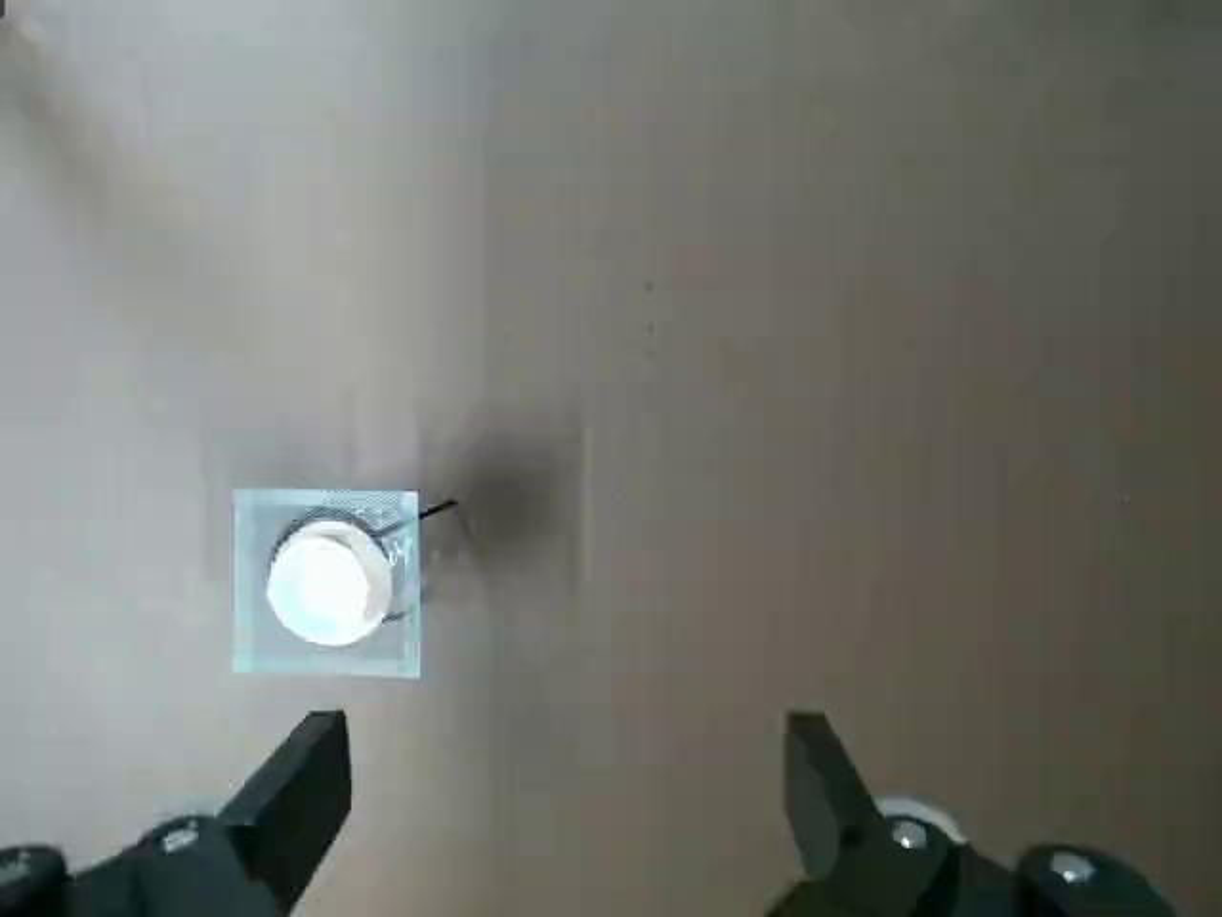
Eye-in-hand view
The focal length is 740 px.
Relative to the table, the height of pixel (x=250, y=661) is 5 inches.
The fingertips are 18 inches off the table.
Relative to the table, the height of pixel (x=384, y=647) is 5 inches.
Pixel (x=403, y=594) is 5 inches above the table.
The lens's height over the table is 24 inches.
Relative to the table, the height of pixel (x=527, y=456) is 0 inches.
